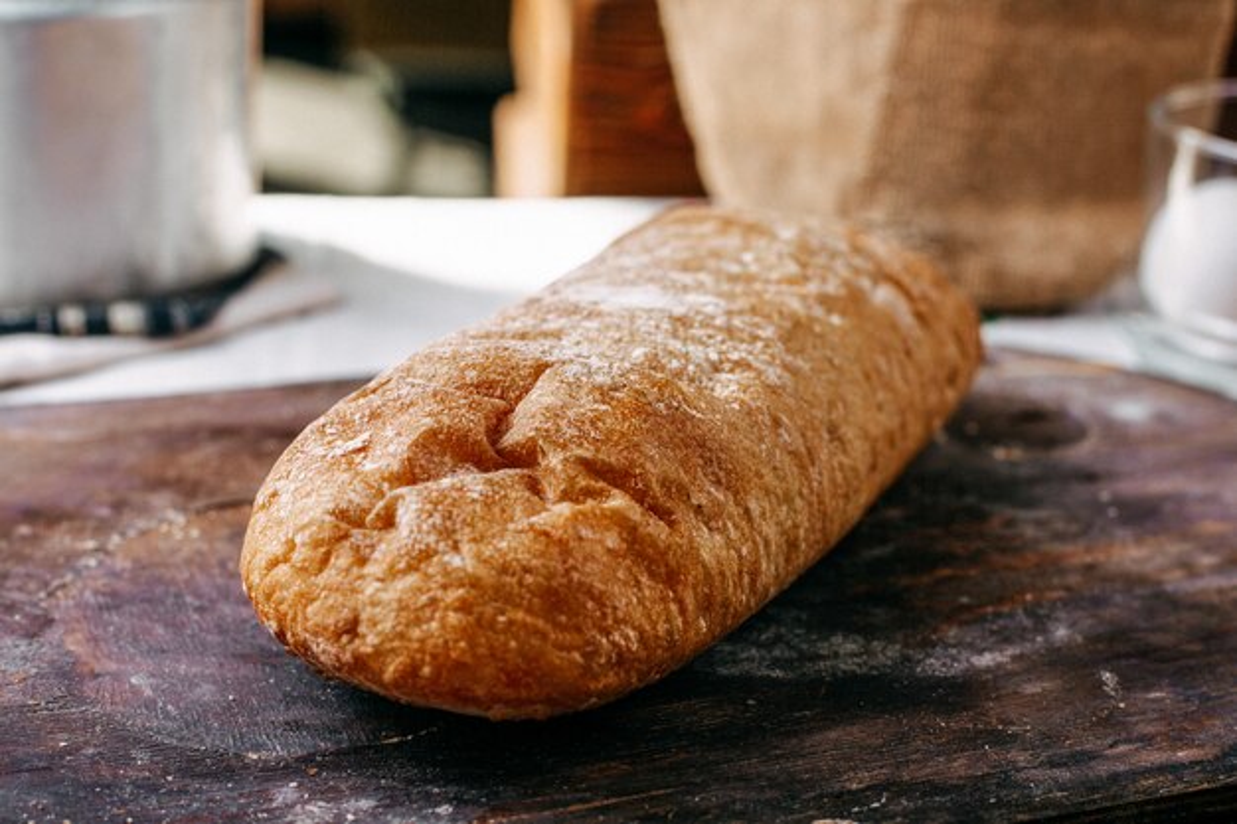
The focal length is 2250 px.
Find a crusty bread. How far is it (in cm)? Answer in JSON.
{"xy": [609, 467], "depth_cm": 57.8}
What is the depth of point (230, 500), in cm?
70.0
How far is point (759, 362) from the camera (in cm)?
64.3
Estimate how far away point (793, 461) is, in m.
0.630
